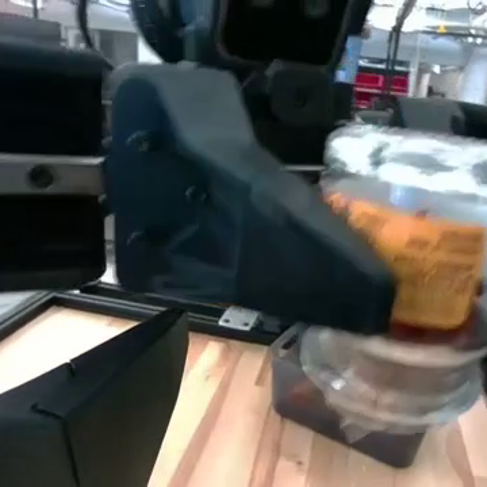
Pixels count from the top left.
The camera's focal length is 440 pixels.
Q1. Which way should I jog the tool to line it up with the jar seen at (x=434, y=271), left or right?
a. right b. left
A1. a

